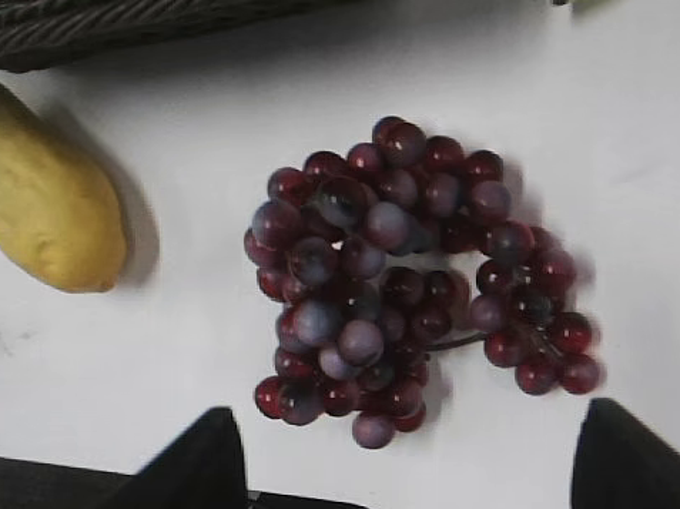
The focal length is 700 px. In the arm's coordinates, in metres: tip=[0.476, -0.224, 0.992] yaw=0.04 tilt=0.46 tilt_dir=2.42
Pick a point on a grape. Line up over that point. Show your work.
Grape: at (362, 338)
Where the gripper would land: (548, 327)
Gap right in the picture ≈ -0.063 m
Gap up in the picture ≈ 0.001 m
Picture right, in the arm's axes = (cos(yaw), sin(yaw)) = (cos(0.04), sin(0.04)) = (0.999, 0.040)
Picture up, in the arm's axes = (-sin(yaw), cos(yaw)) = (-0.040, 0.999)
Move = gap right * picture right + gap up * picture up = -0.063 * (0.999, 0.040) + 0.001 * (-0.040, 0.999) = (-0.063, -0.002) m
Target = tip + move = (0.476, -0.224) + (-0.063, -0.002) = (0.413, -0.226) m
Length of the move = sqrt((-0.063)^2 + (-0.002)^2) = 0.063 m
Already lined up (within 0.02 m)? 0.063 >= 0.02, so no
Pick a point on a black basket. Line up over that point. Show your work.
Black basket: at (4, 34)
Where the gripper would land: (548, 327)
Gap right in the picture ≈ -0.187 m
Gap up in the picture ≈ 0.112 m
Picture right, in the arm's axes = (cos(yaw), sin(yaw)) = (cos(0.04), sin(0.04)) = (0.999, 0.040)
Picture up, in the arm's axes = (-sin(yaw), cos(yaw)) = (-0.040, 0.999)
Move = gap right * picture right + gap up * picture up = -0.187 * (0.999, 0.040) + 0.112 * (-0.040, 0.999) = (-0.191, 0.104) m
Target = tip + move = (0.476, -0.224) + (-0.191, 0.104) = (0.285, -0.120) m
Length of the move = sqrt((-0.191)^2 + 0.104^2) = 0.217 m
Already lined up (within 0.02 m)? 0.217 >= 0.02, so no
